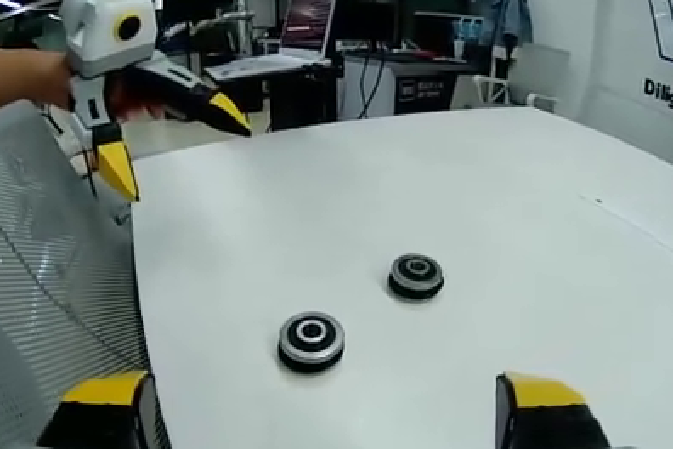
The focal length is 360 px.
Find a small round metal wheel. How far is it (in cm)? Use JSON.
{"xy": [310, 337], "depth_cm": 21.9}
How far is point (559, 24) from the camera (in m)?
1.732
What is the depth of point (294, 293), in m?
0.283
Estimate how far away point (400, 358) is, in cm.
22.1
